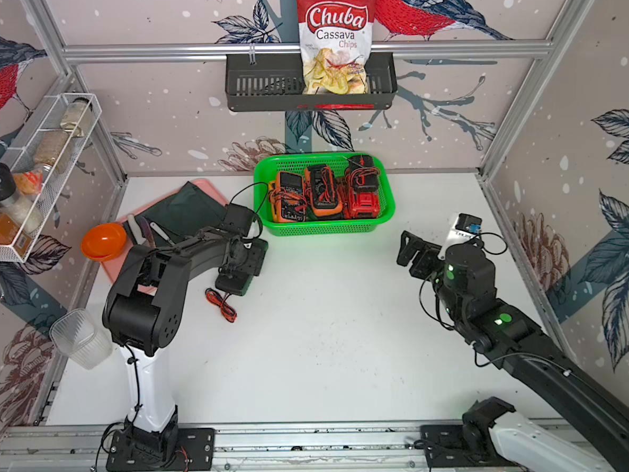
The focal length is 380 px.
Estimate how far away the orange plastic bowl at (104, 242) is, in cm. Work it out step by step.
Actual size: about 11.1 cm
Endpoints: (81, 242), (126, 242)
Apparent size = 126 - 81 = 45 px
Depth = focal length * actual size / apparent size = 380 * 11.1 / 45 = 93.7 cm
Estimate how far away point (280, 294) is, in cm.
96.7
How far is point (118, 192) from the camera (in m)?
1.26
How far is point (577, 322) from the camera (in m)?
0.91
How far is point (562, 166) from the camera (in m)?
0.94
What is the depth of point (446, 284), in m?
0.61
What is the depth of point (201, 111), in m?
1.13
